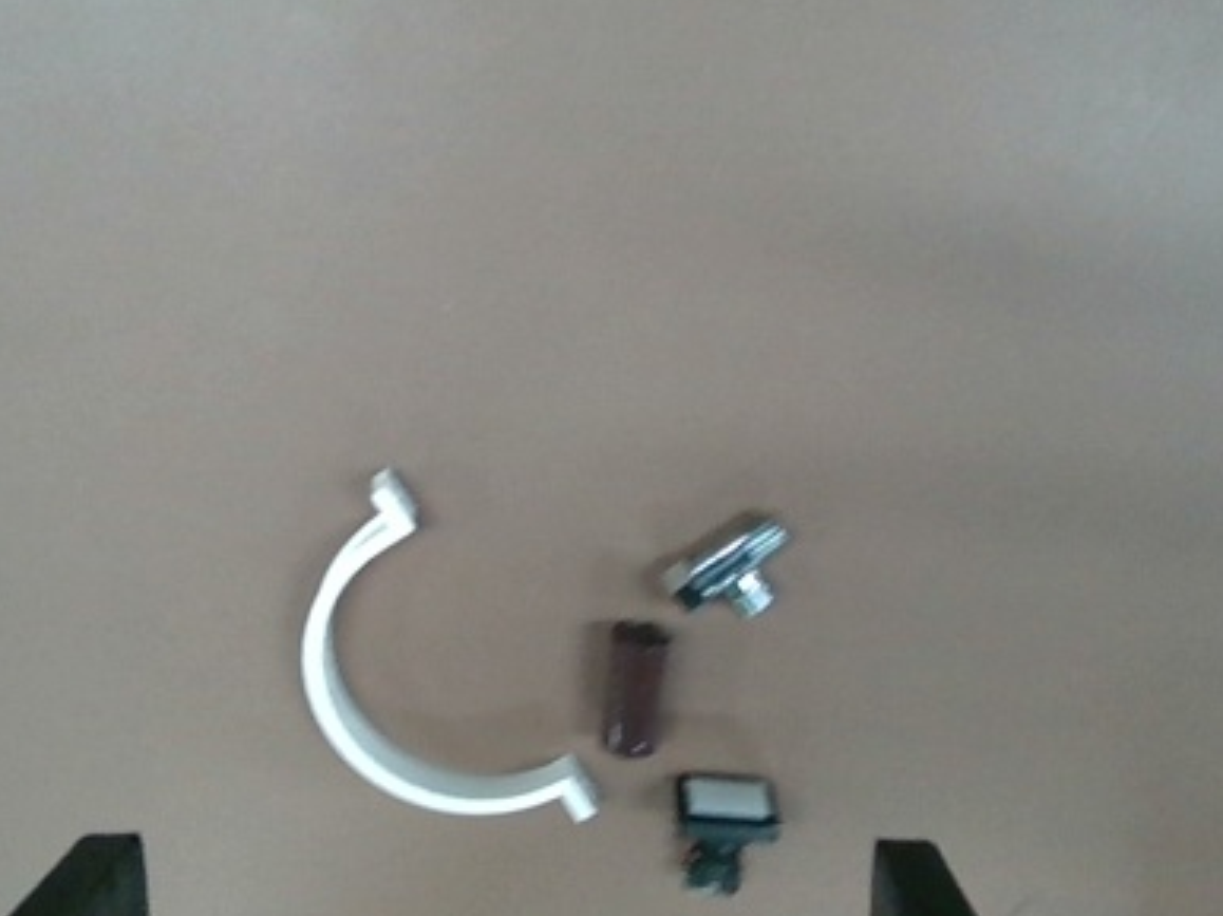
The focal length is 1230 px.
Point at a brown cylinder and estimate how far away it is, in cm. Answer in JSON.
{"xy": [635, 676], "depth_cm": 58.9}
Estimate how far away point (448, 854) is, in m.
0.640
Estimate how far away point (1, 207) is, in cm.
54.5
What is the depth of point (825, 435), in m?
0.582
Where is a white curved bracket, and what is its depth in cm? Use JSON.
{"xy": [432, 787], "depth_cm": 61.2}
